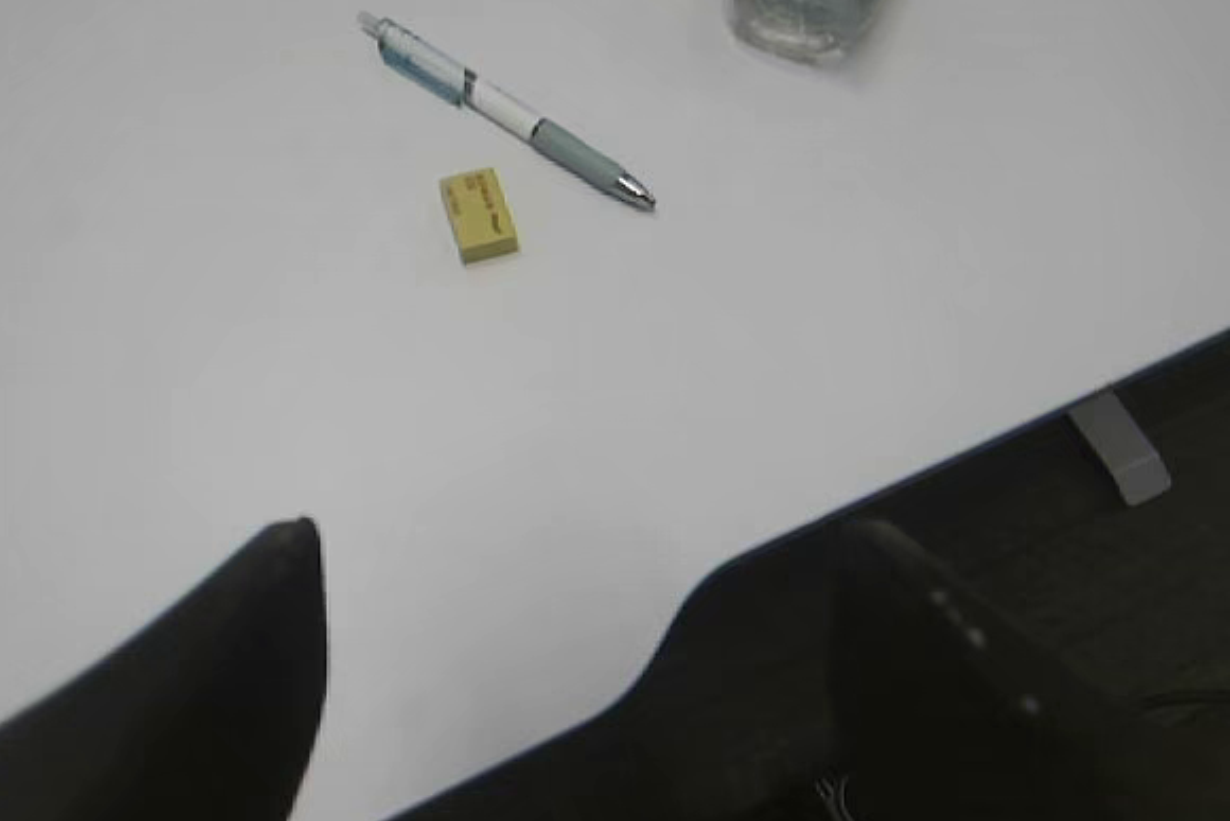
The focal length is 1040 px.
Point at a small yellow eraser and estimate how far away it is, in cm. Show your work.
Location: (473, 196)
Edges: (466, 174), (491, 255)
Apparent size = √((491 - 466)² + (255 - 174)²) = 85 px
True size ≈ 3.3 cm
Distance = focal length · true size / apparent size = 1040 · 3.3 / 85 = 40.4 cm
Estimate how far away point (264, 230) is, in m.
0.387
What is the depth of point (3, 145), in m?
0.400
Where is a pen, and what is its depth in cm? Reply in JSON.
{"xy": [446, 77], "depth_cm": 41.4}
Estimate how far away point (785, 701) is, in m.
1.049
